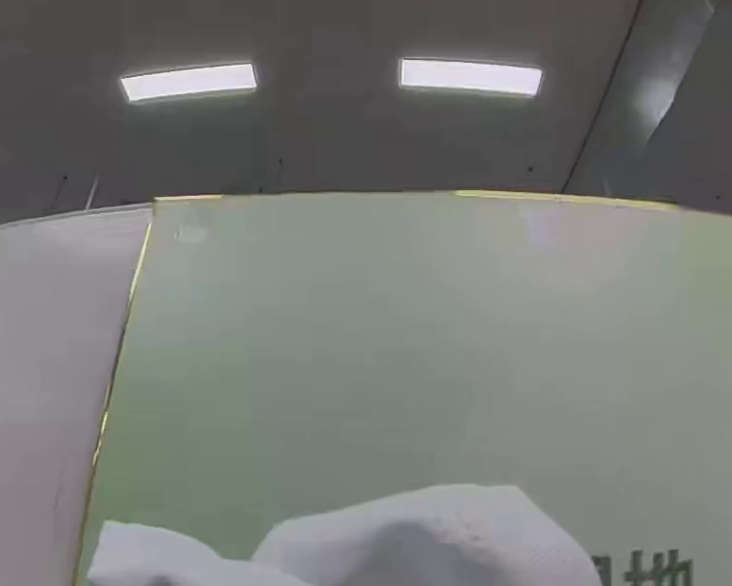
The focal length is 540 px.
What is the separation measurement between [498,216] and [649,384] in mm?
299

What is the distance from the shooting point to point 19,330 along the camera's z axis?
0.684m

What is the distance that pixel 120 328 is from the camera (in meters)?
0.673

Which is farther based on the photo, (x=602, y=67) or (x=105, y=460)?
(x=602, y=67)

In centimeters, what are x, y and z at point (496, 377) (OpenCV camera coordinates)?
(15.6, 9.4, 62.7)

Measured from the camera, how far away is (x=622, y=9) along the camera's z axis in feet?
12.431

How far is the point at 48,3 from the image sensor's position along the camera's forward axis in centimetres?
354.8

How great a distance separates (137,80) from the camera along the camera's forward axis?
438.4 centimetres

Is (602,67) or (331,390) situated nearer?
(331,390)

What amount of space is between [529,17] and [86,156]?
441.3cm

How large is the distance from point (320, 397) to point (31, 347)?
427mm

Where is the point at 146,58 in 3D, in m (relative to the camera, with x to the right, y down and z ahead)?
(-1.775, -2.114, 4.216)

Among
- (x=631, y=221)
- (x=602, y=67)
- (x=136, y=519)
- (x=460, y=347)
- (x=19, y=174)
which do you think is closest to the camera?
(x=136, y=519)

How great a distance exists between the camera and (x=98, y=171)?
5.291m

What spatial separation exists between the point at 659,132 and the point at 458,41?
1.791m

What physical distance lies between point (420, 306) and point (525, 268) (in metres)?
0.154

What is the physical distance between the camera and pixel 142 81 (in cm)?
440.4

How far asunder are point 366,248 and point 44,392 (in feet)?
1.570

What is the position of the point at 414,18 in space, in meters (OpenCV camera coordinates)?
(0.459, -2.191, 4.054)

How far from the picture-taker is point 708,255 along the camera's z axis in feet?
2.365

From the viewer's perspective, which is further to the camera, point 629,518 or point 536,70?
point 536,70

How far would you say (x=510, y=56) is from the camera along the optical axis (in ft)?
14.218

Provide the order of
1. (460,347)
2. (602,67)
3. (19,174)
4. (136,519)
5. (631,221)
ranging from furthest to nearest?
(19,174), (602,67), (631,221), (460,347), (136,519)
